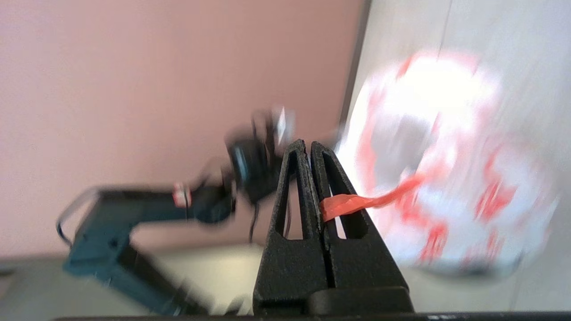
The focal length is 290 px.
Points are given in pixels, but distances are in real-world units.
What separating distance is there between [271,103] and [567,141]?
0.74 metres

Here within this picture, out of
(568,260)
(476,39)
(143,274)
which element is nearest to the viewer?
(143,274)

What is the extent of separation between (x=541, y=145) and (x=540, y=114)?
0.261 ft

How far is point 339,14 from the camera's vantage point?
3.259ft

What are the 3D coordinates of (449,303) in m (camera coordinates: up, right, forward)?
(-0.373, 0.437, 0.747)

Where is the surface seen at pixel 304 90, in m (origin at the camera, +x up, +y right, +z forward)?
(0.242, 0.067, 0.959)

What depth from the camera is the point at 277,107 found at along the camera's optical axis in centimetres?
88.9

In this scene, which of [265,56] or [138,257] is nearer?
[138,257]

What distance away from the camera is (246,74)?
0.82m

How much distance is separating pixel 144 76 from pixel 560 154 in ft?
3.28

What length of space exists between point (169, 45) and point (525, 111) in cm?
91.1

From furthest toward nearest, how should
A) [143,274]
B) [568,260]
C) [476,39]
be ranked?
[476,39] > [568,260] > [143,274]

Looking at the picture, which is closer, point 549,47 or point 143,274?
point 143,274

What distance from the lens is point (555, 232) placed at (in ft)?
2.06

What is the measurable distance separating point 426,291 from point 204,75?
85.1 centimetres

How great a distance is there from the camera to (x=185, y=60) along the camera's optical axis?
2.433 ft

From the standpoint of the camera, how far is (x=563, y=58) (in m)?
0.67

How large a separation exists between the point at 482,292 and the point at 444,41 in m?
0.73

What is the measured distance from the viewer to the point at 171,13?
692mm

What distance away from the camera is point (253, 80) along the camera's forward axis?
836 mm

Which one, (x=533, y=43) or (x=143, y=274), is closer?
(x=143, y=274)

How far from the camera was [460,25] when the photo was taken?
865mm

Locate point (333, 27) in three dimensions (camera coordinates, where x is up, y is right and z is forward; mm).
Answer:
(467, 170, 987)
